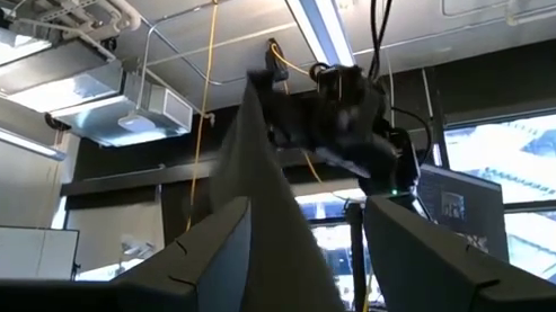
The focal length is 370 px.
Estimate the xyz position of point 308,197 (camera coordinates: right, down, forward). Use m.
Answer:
(0.302, 0.417, 3.682)

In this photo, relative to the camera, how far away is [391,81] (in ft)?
11.94

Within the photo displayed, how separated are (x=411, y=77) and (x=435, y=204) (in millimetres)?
2666

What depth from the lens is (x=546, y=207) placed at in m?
3.11

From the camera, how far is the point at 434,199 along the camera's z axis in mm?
1221

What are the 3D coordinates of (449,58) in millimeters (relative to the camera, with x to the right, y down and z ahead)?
(1614, -927, 3459)

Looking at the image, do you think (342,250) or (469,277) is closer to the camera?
(469,277)

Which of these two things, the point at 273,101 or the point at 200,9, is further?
the point at 200,9

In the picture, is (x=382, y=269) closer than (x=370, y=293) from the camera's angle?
Yes

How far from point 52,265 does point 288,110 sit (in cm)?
429.3

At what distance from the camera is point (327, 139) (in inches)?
16.14

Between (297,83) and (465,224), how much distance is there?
8.671ft

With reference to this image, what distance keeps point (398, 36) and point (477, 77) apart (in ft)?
2.90

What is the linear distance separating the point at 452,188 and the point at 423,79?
2524 mm

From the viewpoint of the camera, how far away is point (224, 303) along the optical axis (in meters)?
0.07

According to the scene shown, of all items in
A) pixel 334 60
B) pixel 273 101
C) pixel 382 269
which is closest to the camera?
pixel 382 269

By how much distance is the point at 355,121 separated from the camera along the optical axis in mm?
392

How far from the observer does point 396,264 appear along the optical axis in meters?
0.08

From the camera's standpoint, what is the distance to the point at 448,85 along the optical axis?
347.1 cm

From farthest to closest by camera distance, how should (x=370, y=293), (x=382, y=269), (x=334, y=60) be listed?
(x=334, y=60)
(x=370, y=293)
(x=382, y=269)

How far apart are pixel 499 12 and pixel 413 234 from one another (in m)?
3.56

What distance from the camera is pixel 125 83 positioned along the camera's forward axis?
3489 millimetres

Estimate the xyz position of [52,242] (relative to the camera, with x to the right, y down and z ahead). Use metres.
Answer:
(-2.414, 0.929, 3.808)
